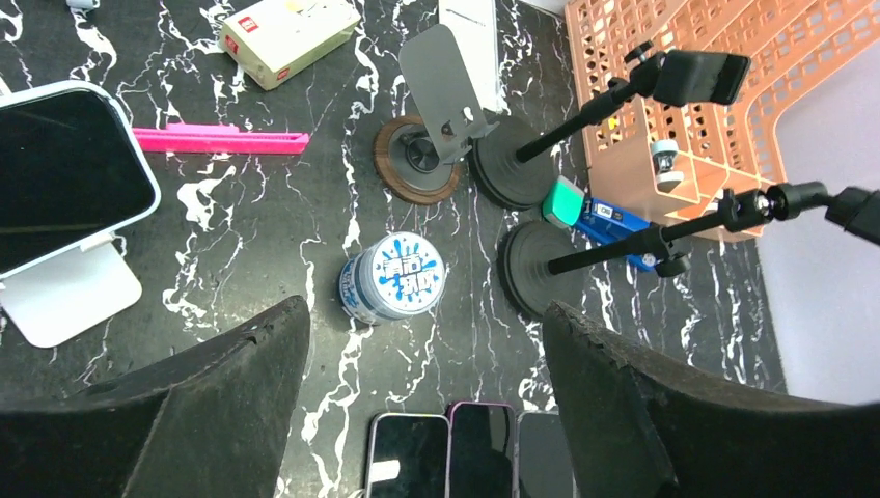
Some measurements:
Counting only the direction the gripper points, the wooden disc at pixel column 416, row 196 is ahead of the jaw tips by 24 centimetres.
Projected onto the approach axis, the distance from the fingertips to the phone at pixel column 408, row 453 comes to 3 centimetres.
